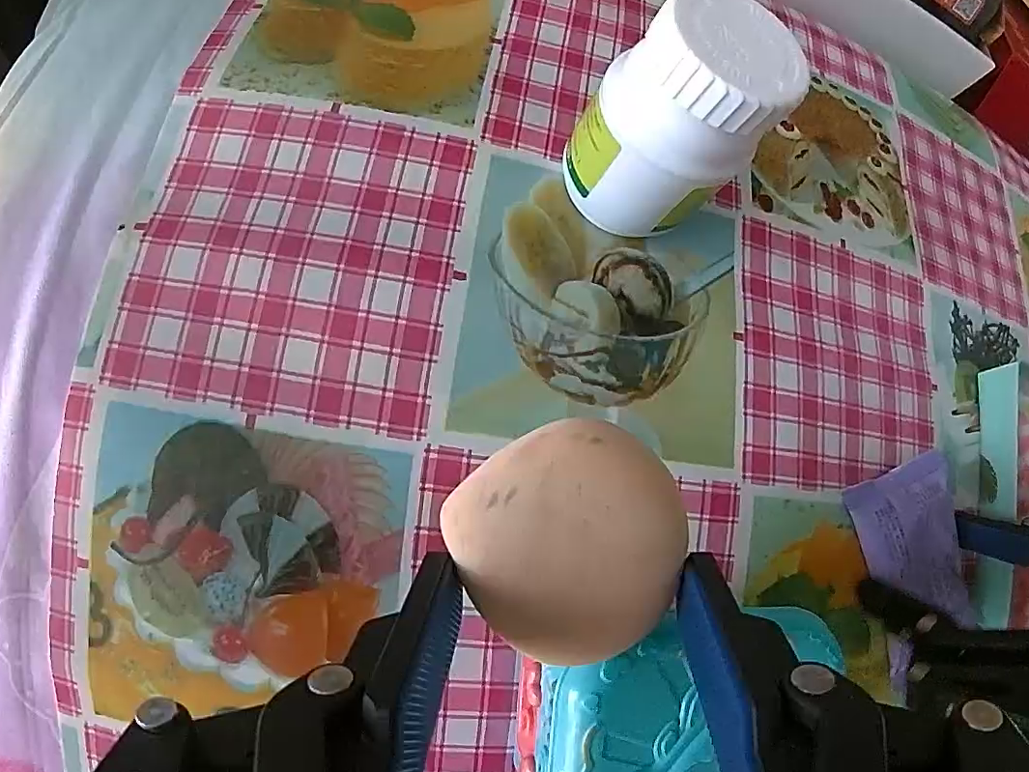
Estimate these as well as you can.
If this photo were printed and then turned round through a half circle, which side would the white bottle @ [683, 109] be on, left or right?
left

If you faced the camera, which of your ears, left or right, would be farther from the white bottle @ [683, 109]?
right

